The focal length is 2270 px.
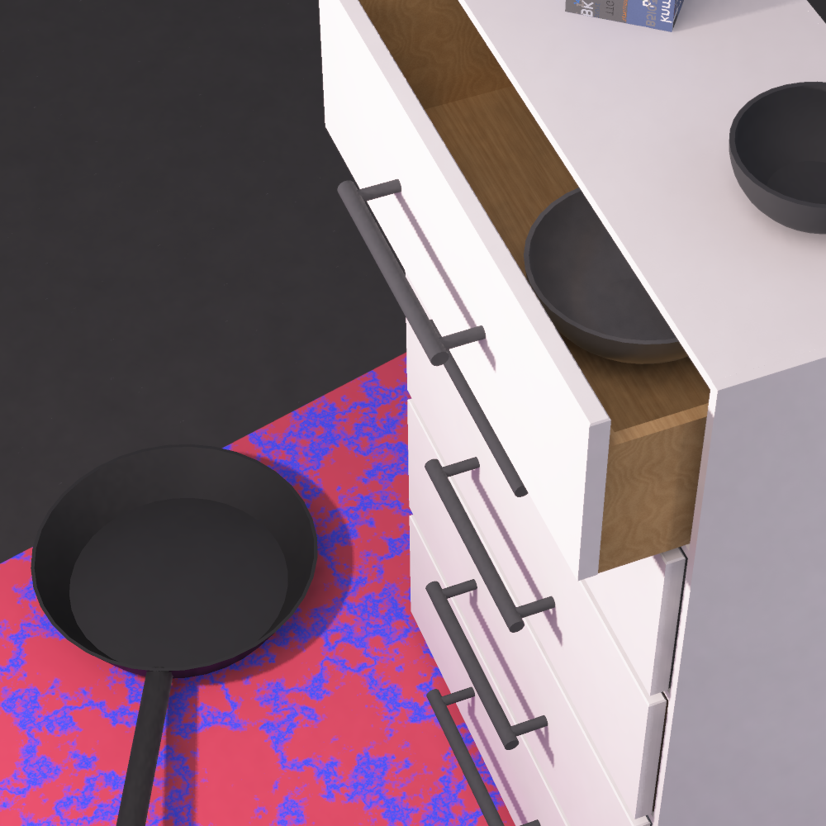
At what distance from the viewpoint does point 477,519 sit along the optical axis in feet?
5.28

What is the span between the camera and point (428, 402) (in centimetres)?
164.8

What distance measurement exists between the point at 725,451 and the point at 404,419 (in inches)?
35.37

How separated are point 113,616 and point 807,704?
0.71 metres

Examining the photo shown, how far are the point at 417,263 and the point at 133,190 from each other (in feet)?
6.23

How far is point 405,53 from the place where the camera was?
1.44 meters

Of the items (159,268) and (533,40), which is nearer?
(533,40)

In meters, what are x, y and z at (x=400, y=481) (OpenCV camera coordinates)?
(-0.011, 0.060, 2.011)

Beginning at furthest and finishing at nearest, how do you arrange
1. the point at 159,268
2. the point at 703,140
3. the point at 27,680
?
the point at 159,268 → the point at 27,680 → the point at 703,140

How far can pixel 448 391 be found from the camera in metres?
1.58

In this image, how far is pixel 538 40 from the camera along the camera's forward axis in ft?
4.32

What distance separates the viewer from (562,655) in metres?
1.50

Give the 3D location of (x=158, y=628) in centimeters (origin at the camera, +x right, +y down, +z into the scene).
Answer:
(-21.3, 18.0, 190.2)

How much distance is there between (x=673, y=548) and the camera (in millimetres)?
1246

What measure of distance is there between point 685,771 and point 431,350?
34.2 centimetres

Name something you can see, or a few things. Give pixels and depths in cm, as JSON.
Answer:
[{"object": "pan", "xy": [172, 574], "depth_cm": 193.9}]

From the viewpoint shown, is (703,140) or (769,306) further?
(703,140)

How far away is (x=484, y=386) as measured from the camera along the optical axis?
1.29m
